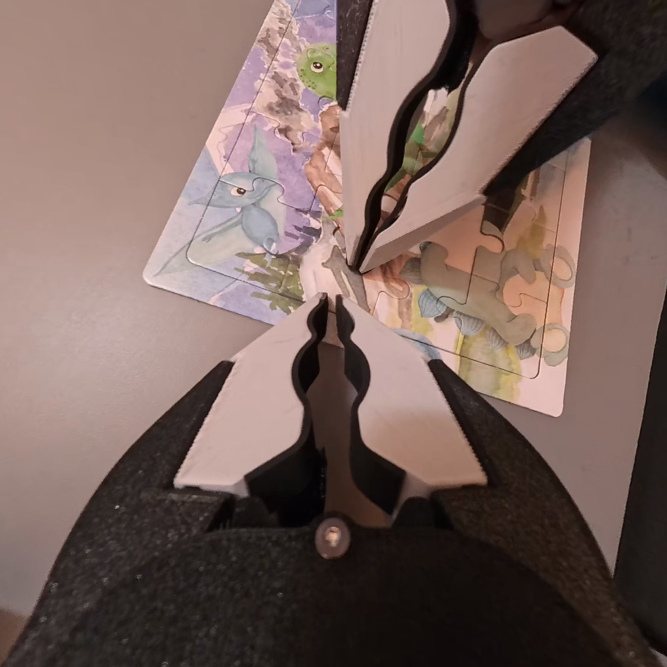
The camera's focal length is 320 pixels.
The estimated depth of the spot at (561, 4) from the camera is eight centimetres.
The distance of the spot at (379, 295) from the spot at (630, 345) is about fifteen centimetres.
The camera sees the spot at (599, 167) at a depth of twenty-one centimetres.
Along the camera's viewing axis, the spot at (630, 345) is eighteen centimetres out.
The range from the camera to the spot at (379, 295) is sixteen centimetres.
In this image, the depth of the spot at (26, 226) is roughly fourteen centimetres.
In this image, the depth of the spot at (99, 389) is roughly fourteen centimetres.
